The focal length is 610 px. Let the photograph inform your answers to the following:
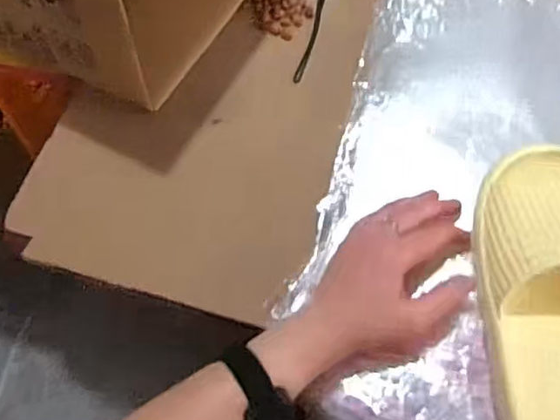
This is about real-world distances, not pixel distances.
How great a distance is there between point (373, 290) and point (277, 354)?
8.6 cm

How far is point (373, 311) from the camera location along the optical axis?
0.469 meters

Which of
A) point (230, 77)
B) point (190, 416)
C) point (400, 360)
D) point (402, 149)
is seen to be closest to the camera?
point (190, 416)

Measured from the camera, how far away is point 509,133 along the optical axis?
0.564 m

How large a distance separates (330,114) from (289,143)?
2.04 inches

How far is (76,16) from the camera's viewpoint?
52.6 cm

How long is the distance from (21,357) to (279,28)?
2.815ft

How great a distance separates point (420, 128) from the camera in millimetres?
569

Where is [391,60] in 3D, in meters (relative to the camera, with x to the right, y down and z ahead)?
(0.109, -0.150, 0.595)

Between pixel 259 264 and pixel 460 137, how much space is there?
0.714 ft

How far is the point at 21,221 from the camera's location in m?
0.553

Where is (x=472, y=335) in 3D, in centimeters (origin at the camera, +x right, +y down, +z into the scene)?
(14.2, 9.1, 47.8)

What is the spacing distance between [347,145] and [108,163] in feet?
0.764

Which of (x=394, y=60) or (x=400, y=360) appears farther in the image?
(x=394, y=60)

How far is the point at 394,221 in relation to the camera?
490 mm

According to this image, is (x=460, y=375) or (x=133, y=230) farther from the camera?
(x=133, y=230)

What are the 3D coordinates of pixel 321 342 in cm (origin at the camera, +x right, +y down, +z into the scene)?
(2.9, 9.5, 46.5)

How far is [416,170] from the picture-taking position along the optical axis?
55.2 centimetres

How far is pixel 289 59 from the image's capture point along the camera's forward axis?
64.3 centimetres

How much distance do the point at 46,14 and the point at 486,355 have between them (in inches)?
19.01

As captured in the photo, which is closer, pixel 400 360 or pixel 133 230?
pixel 400 360

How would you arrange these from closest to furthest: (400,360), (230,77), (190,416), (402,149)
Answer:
(190,416), (400,360), (402,149), (230,77)

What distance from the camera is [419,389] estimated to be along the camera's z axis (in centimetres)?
47.6
